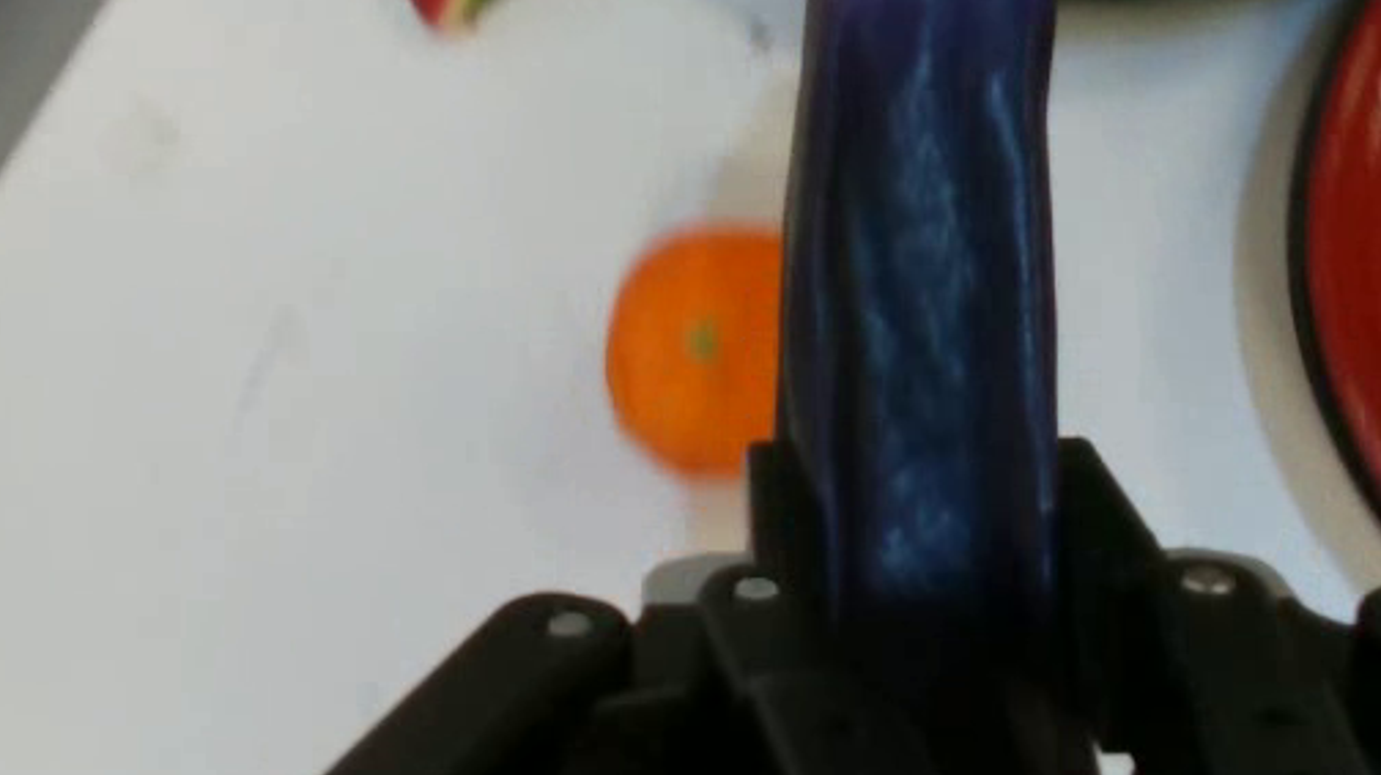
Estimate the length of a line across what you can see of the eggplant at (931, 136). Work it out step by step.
Physical size: about 2.5 cm
Edge pixels: (795, 133), (1044, 139)
Size in the image = sqrt((1044 - 795)^2 + (139 - 133)^2) = 249 px
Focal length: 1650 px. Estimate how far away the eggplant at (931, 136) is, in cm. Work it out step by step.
Distance = focal length * physical size / size in the image = 1650 * 2.5 / 249 = 16.6 cm
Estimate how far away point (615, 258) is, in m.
0.441
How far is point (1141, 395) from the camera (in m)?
0.396
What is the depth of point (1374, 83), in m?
0.367
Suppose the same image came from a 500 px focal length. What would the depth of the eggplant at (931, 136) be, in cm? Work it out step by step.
Distance = focal length * physical size / size in the image = 500 * 2.5 / 249 = 5.0 cm
